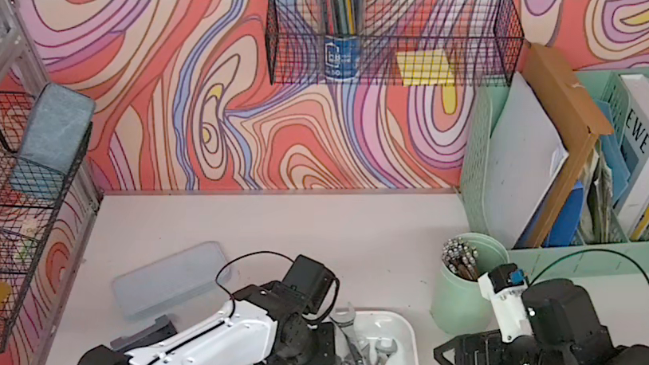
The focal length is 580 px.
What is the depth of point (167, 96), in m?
1.093
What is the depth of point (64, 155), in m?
0.830
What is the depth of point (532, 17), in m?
0.985
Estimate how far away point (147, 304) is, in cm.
103.1
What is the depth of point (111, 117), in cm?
112.3
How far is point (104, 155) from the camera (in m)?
1.190
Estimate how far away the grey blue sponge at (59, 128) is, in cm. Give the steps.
Opposite edges: (44, 165), (74, 91)
Real span ≈ 11.3 cm
Span in the image = √((74 - 44)² + (165 - 91)²) = 80 px
Depth = focal length × real span / span in the image = 580 × 11.3 / 80 = 81.9 cm
